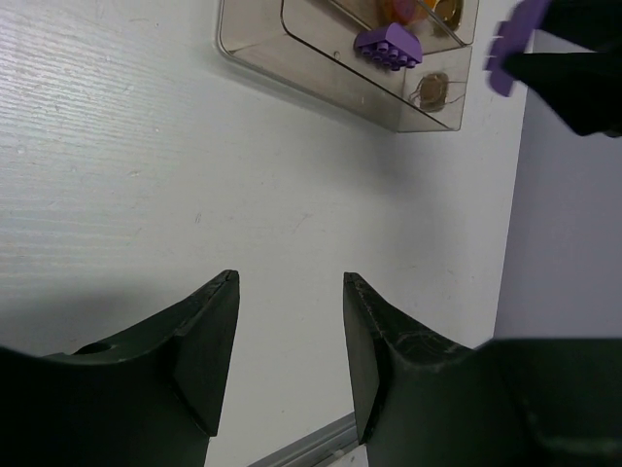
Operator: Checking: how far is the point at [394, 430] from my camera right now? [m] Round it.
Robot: About 0.07 meters
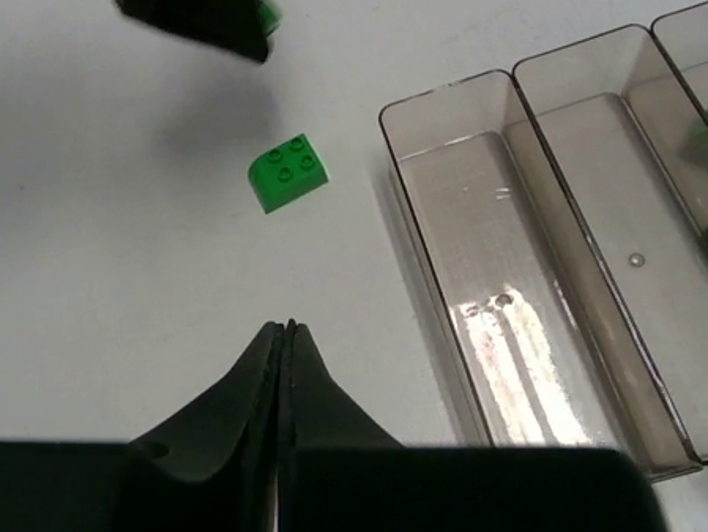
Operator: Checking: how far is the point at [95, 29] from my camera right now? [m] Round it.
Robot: About 0.50 meters
